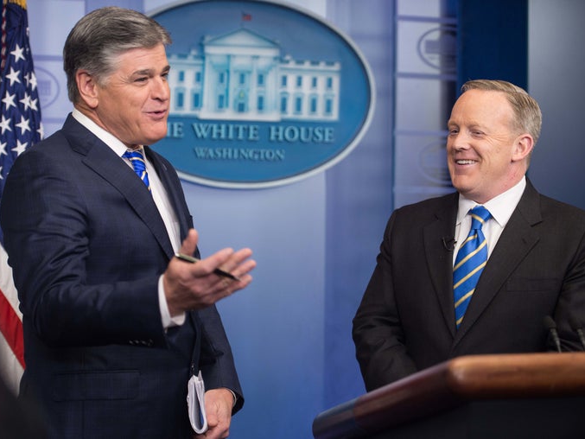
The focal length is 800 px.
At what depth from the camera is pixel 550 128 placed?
144 inches

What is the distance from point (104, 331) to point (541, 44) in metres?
2.78

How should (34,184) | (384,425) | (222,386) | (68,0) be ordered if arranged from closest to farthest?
(384,425) → (34,184) → (222,386) → (68,0)

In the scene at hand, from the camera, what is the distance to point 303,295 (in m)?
3.86

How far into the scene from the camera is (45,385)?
1.85 meters

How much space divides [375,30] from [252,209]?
107 cm

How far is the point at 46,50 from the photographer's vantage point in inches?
144

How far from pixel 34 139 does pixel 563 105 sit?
92.7 inches

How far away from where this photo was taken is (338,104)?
12.8 feet

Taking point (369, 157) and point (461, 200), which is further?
point (369, 157)

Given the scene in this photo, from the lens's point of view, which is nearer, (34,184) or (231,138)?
(34,184)

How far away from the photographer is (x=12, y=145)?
324 cm

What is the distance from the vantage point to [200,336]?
2.00 meters

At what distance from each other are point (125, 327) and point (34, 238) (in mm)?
302

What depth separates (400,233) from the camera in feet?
8.07

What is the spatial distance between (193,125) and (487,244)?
6.16 feet

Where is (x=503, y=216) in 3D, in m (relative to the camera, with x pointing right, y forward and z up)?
(0.62, 2.34, 0.01)

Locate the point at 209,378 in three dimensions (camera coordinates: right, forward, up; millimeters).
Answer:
(-222, 2129, -426)

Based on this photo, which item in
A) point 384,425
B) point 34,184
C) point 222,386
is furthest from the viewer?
point 222,386

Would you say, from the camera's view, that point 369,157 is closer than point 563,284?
No

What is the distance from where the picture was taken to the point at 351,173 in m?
3.91

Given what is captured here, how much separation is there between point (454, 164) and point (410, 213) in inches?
8.8

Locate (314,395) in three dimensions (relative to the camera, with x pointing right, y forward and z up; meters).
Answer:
(0.11, 3.86, -0.85)
